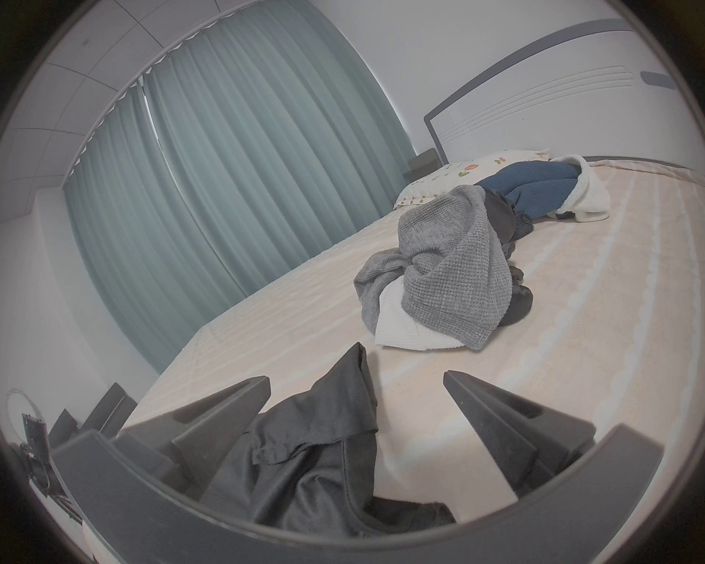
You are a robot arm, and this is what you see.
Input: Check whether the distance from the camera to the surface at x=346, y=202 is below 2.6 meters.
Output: yes
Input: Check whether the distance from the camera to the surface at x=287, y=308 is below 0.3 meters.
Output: no
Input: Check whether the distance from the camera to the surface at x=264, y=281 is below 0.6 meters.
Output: no
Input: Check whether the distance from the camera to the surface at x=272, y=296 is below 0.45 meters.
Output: no
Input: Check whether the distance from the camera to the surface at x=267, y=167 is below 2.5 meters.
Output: yes
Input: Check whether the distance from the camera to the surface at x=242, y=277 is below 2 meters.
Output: yes
